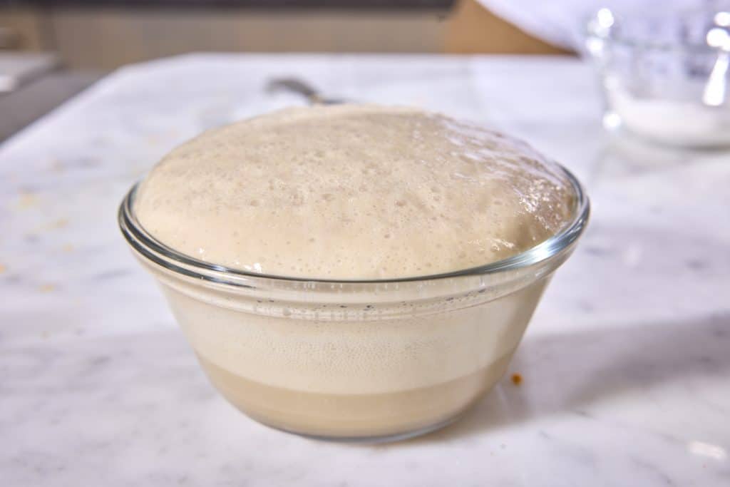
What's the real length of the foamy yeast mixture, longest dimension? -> 0.103 m
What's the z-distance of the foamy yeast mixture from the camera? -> 0.258 m
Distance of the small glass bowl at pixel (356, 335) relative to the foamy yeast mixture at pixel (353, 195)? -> 0.033 m
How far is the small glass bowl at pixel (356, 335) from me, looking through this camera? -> 0.247 m
